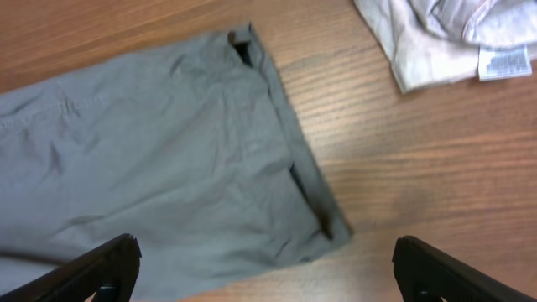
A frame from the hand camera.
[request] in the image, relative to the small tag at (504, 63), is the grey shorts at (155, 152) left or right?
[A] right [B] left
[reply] B
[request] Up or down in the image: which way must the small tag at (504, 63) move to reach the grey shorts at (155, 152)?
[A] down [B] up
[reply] A
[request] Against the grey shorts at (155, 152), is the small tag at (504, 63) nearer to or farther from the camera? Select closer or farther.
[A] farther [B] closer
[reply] B
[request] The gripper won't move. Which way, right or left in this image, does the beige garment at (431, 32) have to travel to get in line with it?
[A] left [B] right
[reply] A
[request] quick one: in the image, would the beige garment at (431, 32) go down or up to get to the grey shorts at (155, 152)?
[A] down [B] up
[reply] A
